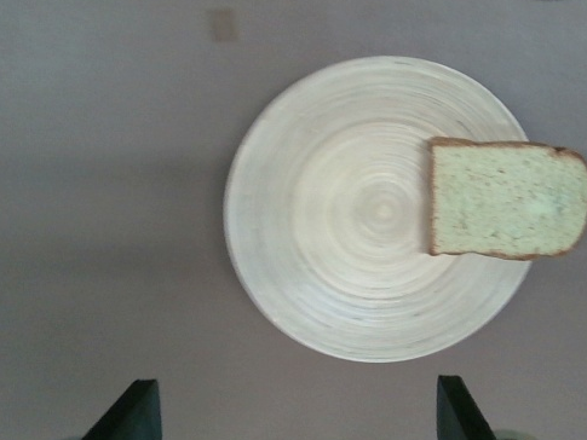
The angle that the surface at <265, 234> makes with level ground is 21°.
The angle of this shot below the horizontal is 75°.
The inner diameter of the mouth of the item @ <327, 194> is 28 centimeters.
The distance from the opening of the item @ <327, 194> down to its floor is 3 centimeters.
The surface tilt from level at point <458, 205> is 19°.
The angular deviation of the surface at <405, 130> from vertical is 74°.
